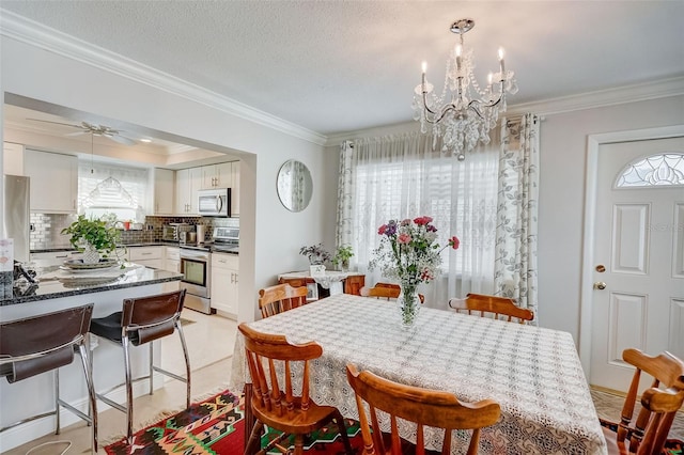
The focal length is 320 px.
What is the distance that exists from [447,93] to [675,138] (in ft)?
5.87

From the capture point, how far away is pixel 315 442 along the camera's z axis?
6.61ft

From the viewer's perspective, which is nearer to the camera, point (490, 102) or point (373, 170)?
point (490, 102)

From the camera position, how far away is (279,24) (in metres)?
1.86

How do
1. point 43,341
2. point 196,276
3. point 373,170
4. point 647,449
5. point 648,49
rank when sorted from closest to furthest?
point 647,449
point 43,341
point 648,49
point 373,170
point 196,276

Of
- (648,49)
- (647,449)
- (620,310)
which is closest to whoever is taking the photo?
(647,449)

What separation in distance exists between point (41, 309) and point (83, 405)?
78 cm

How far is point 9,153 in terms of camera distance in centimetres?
402

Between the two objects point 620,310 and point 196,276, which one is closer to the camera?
point 620,310

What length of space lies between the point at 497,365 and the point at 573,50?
2047 millimetres

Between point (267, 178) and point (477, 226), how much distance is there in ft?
7.41

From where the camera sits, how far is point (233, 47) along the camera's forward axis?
2.11m

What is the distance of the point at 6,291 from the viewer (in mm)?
1804

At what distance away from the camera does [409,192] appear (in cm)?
357

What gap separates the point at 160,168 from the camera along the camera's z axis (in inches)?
217

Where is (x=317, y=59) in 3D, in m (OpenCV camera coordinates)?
(-0.17, -1.17, 2.25)

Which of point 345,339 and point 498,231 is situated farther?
point 498,231

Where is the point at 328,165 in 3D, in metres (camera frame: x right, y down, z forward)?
(-0.18, -0.84, 4.32)

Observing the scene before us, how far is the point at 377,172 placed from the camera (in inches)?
150

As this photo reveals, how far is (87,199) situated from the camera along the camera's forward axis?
502cm

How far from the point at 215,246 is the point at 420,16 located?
422cm

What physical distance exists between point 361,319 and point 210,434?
1233mm

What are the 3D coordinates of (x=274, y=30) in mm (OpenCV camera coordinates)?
(-404, -1173, 1922)
